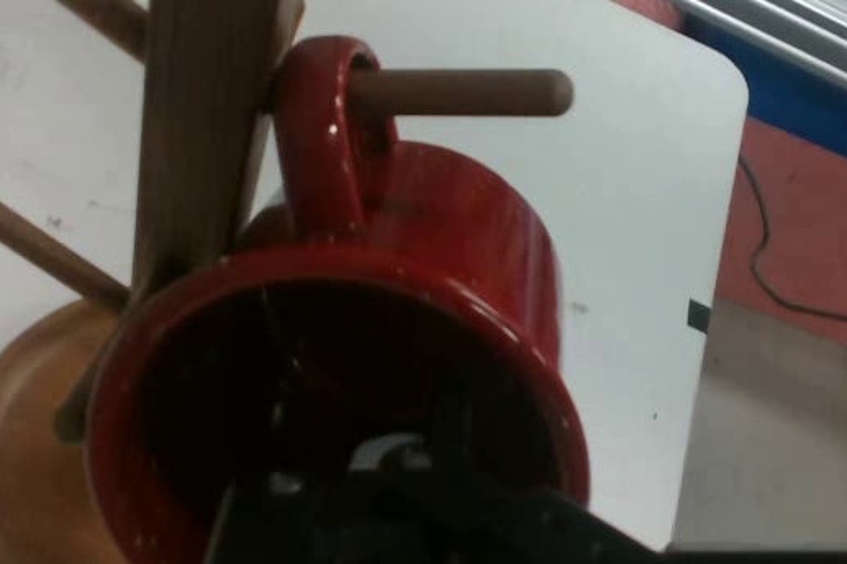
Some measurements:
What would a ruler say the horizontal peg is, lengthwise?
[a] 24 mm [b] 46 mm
[b]
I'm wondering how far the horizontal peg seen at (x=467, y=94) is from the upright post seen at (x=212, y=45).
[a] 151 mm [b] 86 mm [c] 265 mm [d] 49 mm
[d]
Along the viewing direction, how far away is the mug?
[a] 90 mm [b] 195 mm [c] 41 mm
[b]
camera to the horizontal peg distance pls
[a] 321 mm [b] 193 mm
[b]
